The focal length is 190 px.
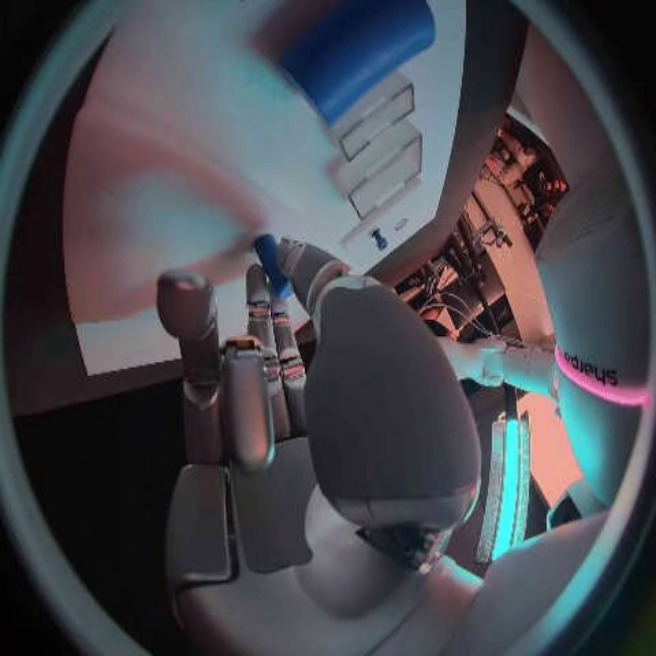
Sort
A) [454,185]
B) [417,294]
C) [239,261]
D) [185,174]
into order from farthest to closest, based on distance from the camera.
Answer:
[417,294] > [454,185] > [239,261] > [185,174]

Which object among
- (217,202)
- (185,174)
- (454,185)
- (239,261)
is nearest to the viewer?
(185,174)

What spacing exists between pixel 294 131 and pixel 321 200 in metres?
0.058

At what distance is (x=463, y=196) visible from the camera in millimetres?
273

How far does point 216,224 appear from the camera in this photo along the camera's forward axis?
0.100m

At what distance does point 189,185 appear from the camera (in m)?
0.069

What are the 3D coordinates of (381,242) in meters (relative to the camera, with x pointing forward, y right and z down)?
(0.207, 0.070, -0.082)

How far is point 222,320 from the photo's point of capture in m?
0.198

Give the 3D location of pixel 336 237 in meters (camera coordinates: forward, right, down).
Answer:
(0.193, 0.015, -0.079)

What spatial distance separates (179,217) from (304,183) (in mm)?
82

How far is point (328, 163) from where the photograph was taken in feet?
0.357

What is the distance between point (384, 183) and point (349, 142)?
51 millimetres

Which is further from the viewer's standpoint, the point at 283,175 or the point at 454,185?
the point at 454,185

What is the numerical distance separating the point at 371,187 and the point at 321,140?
51 mm

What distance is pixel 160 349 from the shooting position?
16.2cm

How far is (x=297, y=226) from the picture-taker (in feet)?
0.484

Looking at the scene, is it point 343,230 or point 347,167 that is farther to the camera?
point 343,230

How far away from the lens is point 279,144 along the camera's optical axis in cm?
8.2

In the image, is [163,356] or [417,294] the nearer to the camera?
[163,356]

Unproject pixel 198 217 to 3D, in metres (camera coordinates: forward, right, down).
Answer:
(0.088, -0.074, -0.052)

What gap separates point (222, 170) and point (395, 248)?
0.314m

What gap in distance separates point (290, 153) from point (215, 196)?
0.157 ft

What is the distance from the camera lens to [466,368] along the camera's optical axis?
42.6 centimetres
